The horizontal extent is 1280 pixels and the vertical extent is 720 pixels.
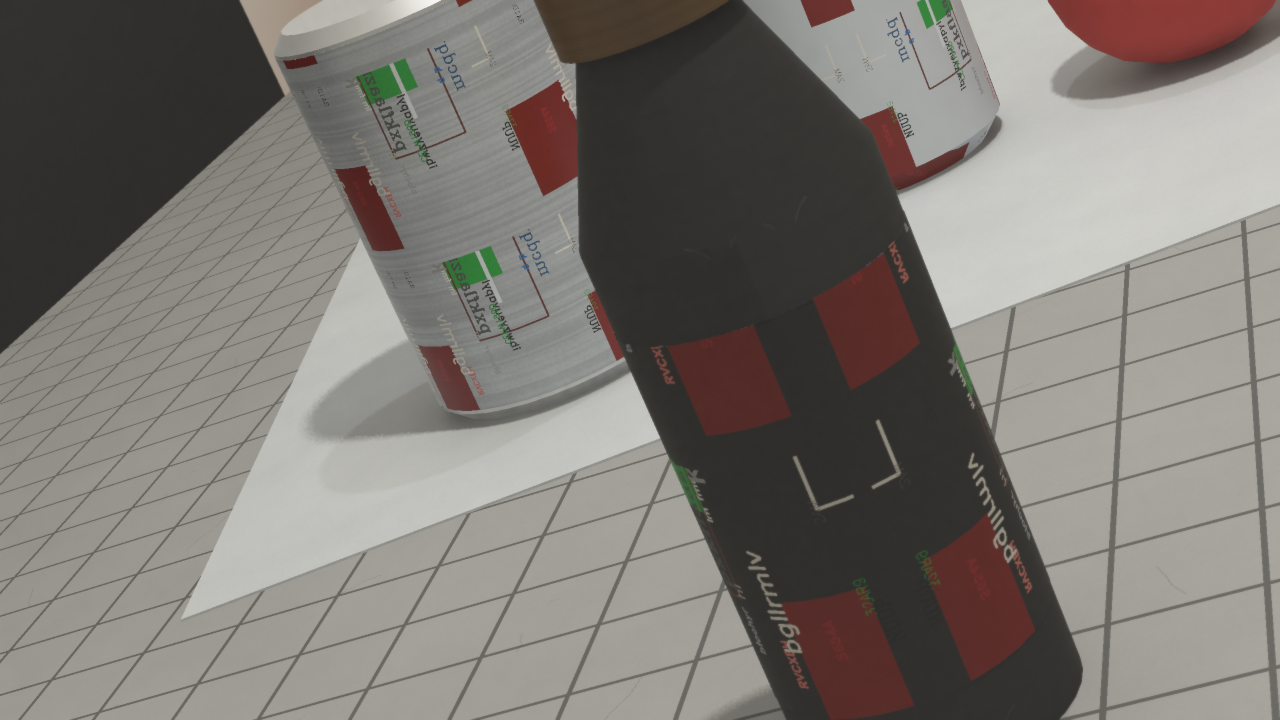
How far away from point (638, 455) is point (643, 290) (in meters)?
0.210

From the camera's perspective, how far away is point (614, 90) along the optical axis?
0.349 meters

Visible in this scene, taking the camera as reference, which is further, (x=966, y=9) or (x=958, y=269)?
(x=966, y=9)

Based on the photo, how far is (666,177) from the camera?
346 millimetres

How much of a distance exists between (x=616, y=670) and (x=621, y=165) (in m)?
0.139

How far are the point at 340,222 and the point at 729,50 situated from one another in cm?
58.6

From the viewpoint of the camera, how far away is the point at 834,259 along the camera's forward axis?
0.349m

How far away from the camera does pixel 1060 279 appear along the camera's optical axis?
0.552 m

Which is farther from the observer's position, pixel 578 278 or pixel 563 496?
pixel 578 278

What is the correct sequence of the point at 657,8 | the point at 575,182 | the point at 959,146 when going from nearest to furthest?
the point at 657,8, the point at 575,182, the point at 959,146

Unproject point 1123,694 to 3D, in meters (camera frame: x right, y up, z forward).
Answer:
(0.075, -0.052, 0.377)

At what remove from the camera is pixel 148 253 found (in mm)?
1017

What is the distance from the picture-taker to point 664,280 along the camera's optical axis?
34.9cm

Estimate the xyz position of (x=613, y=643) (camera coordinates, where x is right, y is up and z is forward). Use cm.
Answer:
(-0.5, -5.5, 47.1)

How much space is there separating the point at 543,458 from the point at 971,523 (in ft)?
0.752

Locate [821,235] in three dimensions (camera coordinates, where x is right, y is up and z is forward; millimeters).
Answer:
(26, 18, 347)

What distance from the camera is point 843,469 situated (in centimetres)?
35.6

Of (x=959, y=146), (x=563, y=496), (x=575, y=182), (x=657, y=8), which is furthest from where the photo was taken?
(x=959, y=146)

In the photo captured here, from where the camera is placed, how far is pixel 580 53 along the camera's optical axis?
349 mm

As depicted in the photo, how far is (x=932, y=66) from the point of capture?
2.142 ft

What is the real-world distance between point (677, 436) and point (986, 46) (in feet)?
1.414

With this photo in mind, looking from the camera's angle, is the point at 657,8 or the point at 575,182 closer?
the point at 657,8
